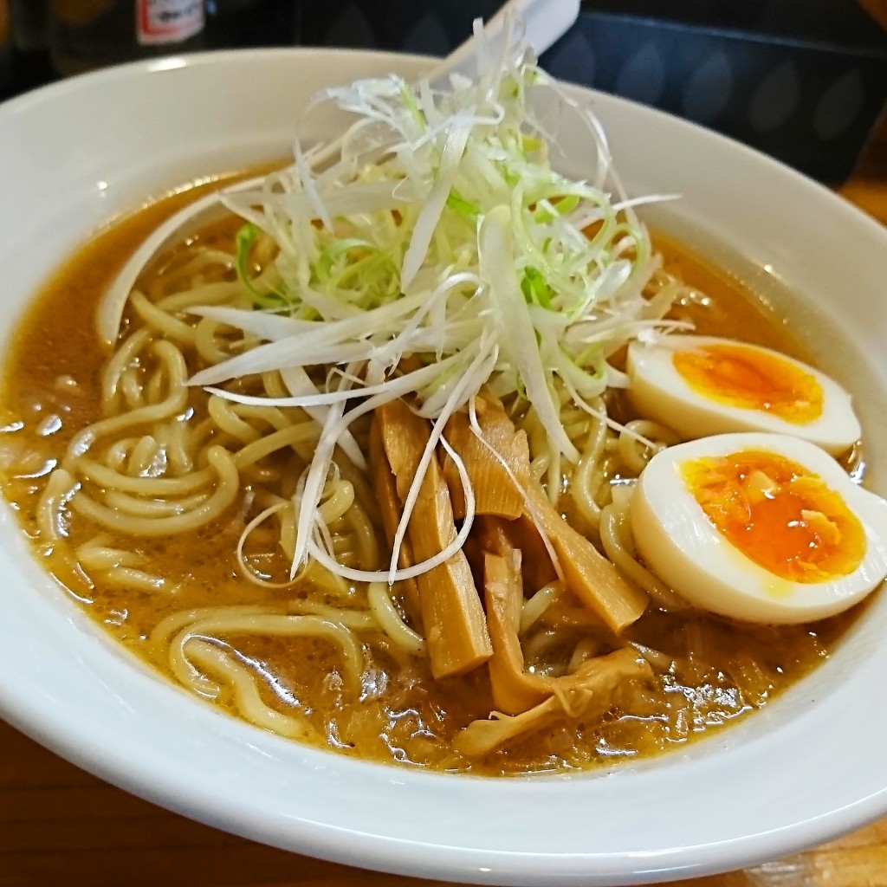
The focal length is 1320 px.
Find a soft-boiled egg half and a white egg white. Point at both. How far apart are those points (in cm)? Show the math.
Soft-boiled egg half: pixel (737, 391), depth ≈ 29.0 cm
White egg white: pixel (718, 417), depth ≈ 27.9 cm
Offset across the image ≈ 0.9 cm
Depth offset = 29.0 − 27.9 = 1.1 cm
Straight-line distance = √(offset across the image² + depth offset²) = √(0.9² + 1.1²) = 1.4 cm
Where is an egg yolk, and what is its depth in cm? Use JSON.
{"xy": [778, 514], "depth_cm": 25.7}
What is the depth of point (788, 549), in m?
0.253
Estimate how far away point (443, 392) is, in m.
0.264
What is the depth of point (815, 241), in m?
0.322
